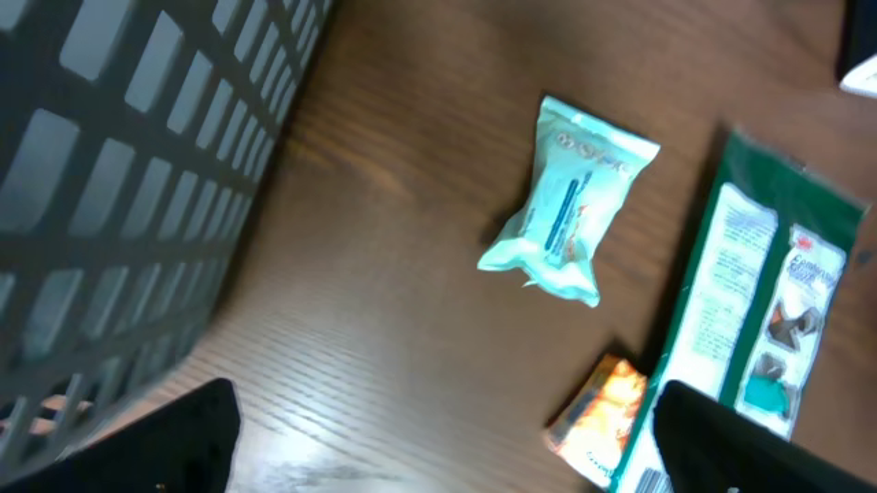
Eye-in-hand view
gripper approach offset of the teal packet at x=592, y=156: 22.0 cm
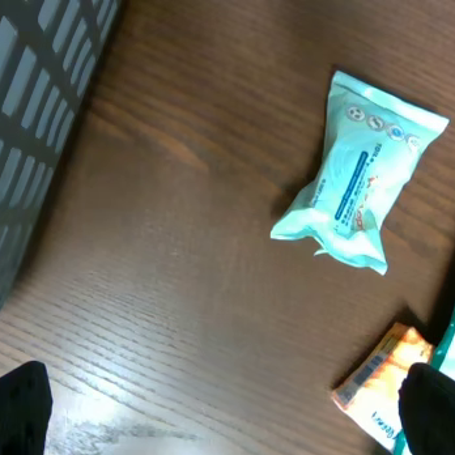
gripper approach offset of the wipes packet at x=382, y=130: 21.9 cm
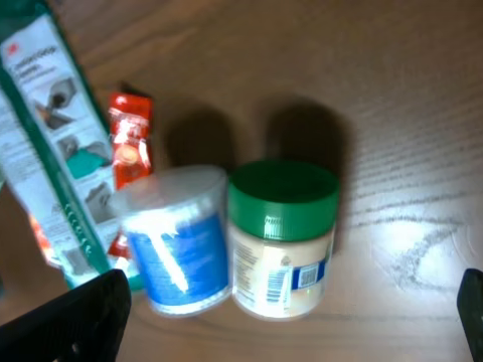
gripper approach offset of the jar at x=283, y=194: 8.6 cm
